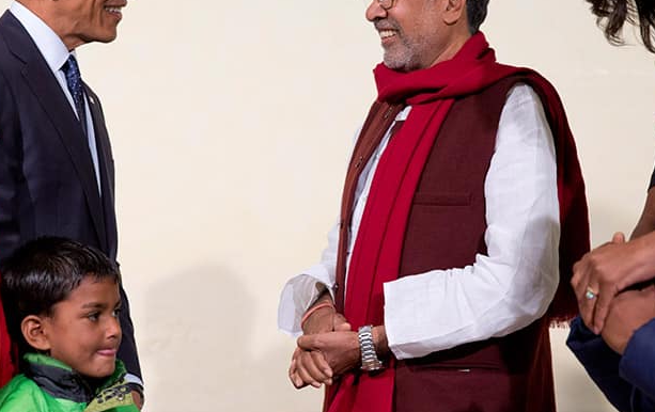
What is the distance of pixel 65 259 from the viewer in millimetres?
2118

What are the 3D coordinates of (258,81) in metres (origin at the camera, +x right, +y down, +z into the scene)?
(-0.23, -0.41, 3.86)

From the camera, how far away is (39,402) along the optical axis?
201 cm

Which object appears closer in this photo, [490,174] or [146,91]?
[490,174]

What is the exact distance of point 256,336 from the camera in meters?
3.83

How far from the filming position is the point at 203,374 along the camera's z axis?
3.83 m

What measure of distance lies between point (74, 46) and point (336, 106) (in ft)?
4.62

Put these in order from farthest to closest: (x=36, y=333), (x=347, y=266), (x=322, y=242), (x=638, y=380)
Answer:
1. (x=322, y=242)
2. (x=347, y=266)
3. (x=36, y=333)
4. (x=638, y=380)

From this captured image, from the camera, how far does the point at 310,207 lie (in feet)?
12.6

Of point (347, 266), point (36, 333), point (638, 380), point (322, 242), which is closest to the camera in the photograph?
point (638, 380)

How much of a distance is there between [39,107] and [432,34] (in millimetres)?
842

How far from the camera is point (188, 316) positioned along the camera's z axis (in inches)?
151

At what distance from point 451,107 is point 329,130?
145 cm

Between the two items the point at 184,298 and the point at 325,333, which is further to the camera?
the point at 184,298

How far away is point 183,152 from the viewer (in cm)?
386

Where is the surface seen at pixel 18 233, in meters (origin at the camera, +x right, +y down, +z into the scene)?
(-0.60, 0.05, 2.28)

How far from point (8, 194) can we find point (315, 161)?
5.55 feet

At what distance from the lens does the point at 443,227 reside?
2.35 metres

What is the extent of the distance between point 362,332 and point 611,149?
5.93 feet

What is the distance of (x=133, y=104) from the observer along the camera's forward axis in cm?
386

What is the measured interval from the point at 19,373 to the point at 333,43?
2.03 meters

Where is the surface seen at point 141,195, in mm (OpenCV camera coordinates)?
(-610, -34, 3852)

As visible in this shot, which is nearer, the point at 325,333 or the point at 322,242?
the point at 325,333
